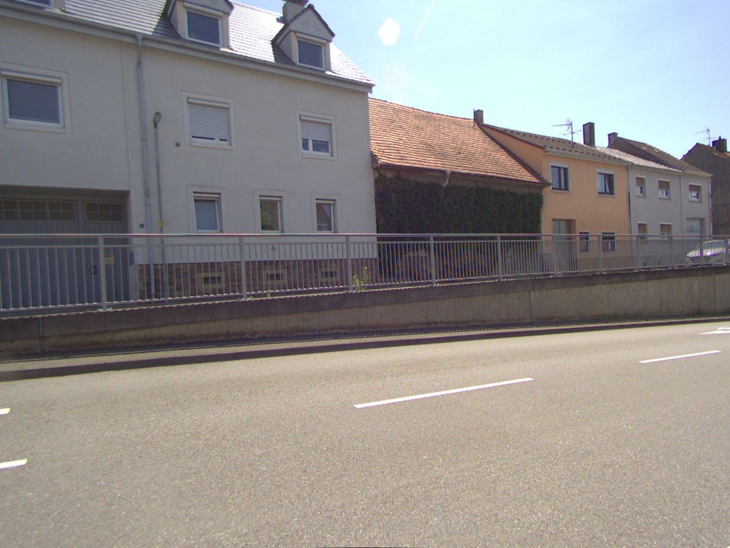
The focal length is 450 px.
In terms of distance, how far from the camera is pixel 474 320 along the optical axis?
12458mm

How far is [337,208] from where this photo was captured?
17.4m

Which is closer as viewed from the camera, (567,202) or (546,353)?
(546,353)

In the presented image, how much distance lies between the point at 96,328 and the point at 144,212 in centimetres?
673

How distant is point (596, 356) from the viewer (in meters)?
8.50

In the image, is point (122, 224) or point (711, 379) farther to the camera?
point (122, 224)

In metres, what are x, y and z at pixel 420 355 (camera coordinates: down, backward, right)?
(1.46, -8.34, 1.04)

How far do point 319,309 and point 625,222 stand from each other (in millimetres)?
26645

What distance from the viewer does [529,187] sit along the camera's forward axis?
79.1 ft

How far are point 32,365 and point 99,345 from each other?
48.3 inches

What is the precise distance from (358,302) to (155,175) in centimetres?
796

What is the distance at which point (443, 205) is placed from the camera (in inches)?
792

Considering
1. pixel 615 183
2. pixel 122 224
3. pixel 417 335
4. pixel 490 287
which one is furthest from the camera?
pixel 615 183

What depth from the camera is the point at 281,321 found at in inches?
377

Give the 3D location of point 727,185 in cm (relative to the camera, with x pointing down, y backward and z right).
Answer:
(-830, -4354, 3545)

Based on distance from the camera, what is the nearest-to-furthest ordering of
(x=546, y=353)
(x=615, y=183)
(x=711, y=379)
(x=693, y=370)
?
(x=711, y=379), (x=693, y=370), (x=546, y=353), (x=615, y=183)

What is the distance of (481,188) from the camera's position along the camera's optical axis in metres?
21.4

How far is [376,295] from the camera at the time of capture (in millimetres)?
10697

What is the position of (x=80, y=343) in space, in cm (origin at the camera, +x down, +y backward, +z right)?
(113, -772, -486)

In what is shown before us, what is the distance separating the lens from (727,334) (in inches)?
476

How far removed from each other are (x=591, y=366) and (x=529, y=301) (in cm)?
627

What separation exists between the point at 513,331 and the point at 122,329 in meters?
8.96

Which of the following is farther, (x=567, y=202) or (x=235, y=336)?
(x=567, y=202)
